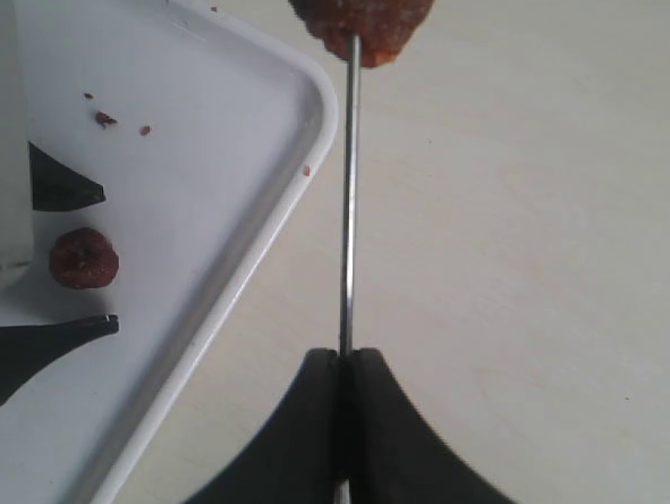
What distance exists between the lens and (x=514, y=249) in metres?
0.22

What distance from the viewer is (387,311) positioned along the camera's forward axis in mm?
217

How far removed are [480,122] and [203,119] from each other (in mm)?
115

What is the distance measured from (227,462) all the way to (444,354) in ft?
0.30

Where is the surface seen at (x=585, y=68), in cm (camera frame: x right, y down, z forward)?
(10.1, -7.4, 22.4)

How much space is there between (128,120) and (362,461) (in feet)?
0.66

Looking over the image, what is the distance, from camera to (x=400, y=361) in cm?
21.3

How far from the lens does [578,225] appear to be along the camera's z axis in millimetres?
214

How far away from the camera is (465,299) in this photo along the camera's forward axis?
8.44 inches

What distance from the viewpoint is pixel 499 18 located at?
231 mm

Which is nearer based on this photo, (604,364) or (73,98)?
(604,364)

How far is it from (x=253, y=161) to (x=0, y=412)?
0.14 m

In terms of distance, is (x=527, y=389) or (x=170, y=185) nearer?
(x=527, y=389)

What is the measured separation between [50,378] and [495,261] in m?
0.18

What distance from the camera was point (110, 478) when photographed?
0.21 meters

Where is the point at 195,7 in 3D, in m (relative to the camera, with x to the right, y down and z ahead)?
(-0.059, -0.104, 0.237)

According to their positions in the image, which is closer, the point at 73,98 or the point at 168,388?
the point at 168,388

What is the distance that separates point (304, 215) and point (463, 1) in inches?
4.43

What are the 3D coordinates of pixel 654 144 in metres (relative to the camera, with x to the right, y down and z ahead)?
(0.124, -0.042, 0.216)

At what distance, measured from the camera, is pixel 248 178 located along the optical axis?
0.751 ft

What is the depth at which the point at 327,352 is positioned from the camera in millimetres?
114
